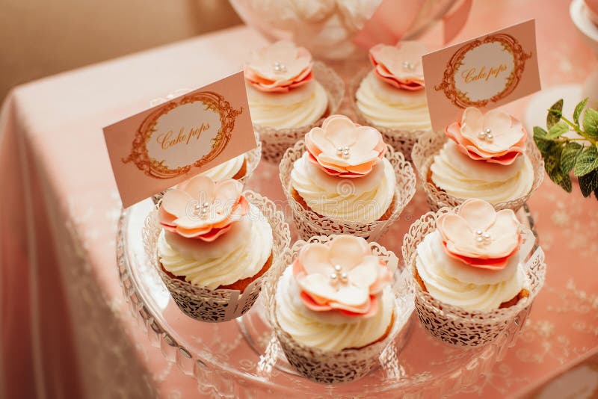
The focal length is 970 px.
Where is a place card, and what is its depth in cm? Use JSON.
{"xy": [179, 138], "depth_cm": 57.7}
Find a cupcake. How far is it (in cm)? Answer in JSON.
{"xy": [335, 309], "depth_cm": 53.1}
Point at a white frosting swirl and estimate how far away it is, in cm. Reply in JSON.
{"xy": [328, 321], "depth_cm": 53.5}
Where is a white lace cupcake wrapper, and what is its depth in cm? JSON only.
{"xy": [344, 358], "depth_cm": 54.0}
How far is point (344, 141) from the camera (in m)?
0.619
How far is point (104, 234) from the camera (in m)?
0.693
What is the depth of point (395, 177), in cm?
64.9
